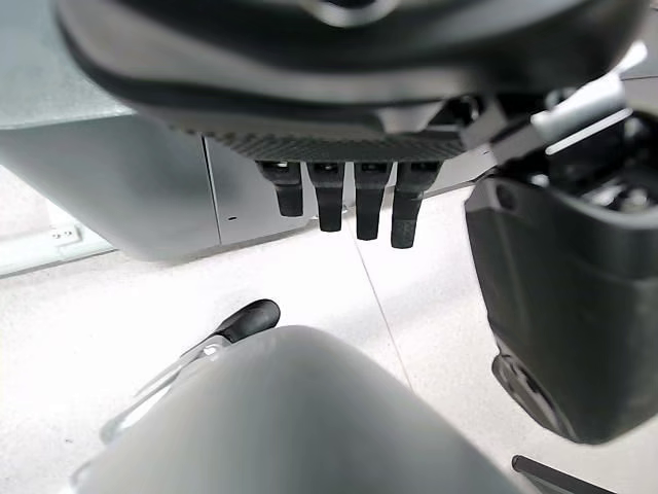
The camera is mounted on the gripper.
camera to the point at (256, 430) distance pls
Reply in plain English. Looking through the camera, the point at (256, 430) is about 14.3 centimeters away.
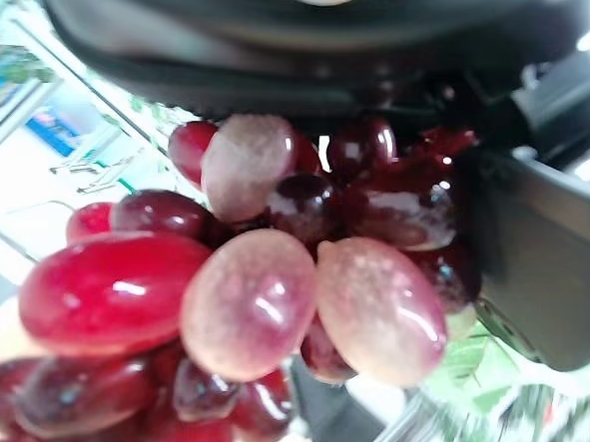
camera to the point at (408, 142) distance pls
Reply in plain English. Looking through the camera, the point at (408, 142) is about 7.4 centimeters away.
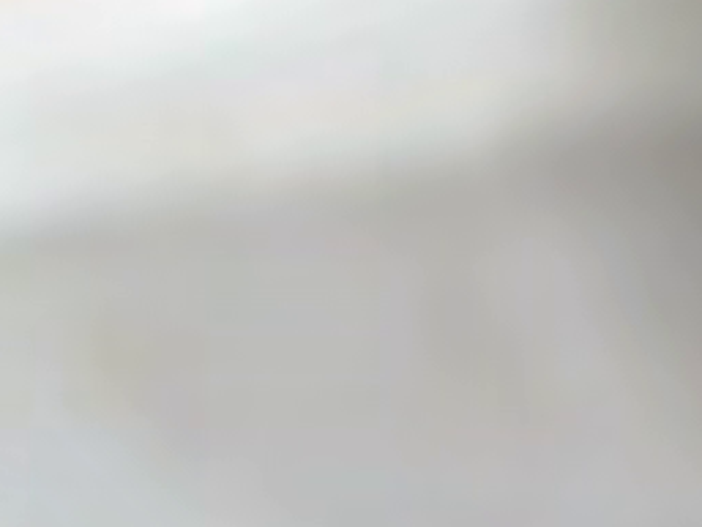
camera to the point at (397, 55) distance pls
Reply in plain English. Looking through the camera, the point at (397, 55) is about 8.9 centimeters away.
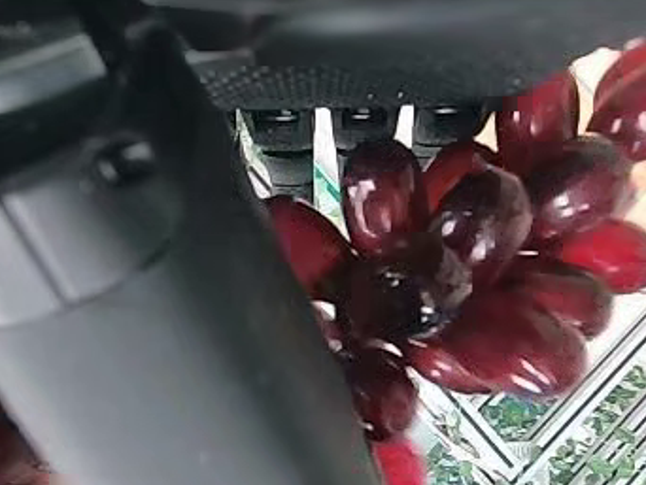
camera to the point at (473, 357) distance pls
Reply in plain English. Looking through the camera, the point at (473, 357) is about 11.7 centimeters away.
